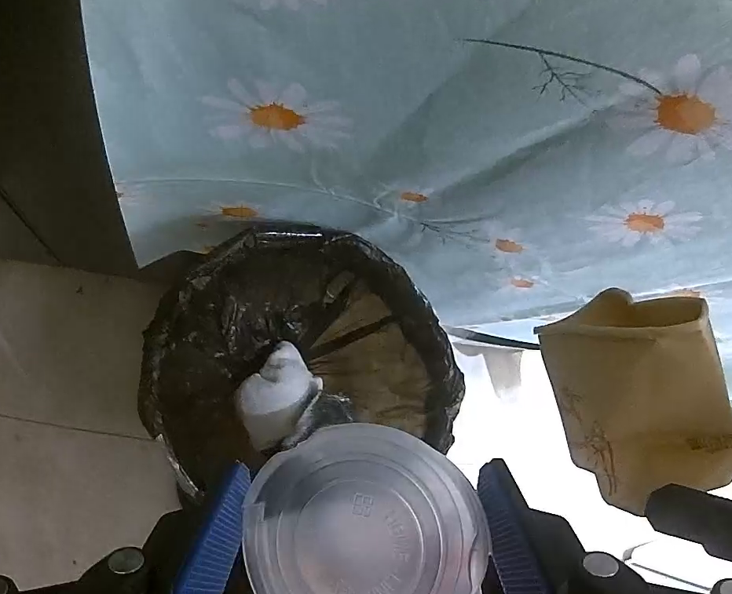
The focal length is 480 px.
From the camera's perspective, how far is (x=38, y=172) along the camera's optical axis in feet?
1.053

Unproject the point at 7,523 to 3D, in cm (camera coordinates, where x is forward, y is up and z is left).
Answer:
(61.7, -38.2, 64.5)

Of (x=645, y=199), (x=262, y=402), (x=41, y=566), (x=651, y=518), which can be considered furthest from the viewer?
(x=41, y=566)

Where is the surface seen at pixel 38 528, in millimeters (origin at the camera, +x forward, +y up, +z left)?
(644, -393, 587)

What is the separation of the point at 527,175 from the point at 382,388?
28.2 centimetres

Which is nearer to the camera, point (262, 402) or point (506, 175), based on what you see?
point (506, 175)

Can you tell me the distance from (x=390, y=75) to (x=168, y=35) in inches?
2.91

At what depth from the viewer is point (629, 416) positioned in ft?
0.422

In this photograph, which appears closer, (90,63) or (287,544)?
(287,544)

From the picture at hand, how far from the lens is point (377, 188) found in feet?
0.863

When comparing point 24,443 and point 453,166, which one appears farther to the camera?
point 24,443

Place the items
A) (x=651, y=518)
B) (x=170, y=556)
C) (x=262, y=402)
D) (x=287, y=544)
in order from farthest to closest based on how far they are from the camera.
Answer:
(x=262, y=402) > (x=651, y=518) > (x=287, y=544) > (x=170, y=556)

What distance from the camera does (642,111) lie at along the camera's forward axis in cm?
13.5

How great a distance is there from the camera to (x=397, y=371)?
436mm

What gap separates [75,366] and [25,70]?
0.663 metres

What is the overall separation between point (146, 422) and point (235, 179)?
17.4cm

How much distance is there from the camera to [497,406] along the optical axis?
1074 millimetres

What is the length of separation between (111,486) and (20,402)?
221mm

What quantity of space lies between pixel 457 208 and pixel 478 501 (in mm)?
192

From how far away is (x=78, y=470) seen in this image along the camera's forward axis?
2.276 feet

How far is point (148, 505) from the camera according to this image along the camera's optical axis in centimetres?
74.1

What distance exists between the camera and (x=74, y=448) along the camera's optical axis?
2.285 feet

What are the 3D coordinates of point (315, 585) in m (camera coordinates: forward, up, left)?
(0.094, -0.064, 0.011)
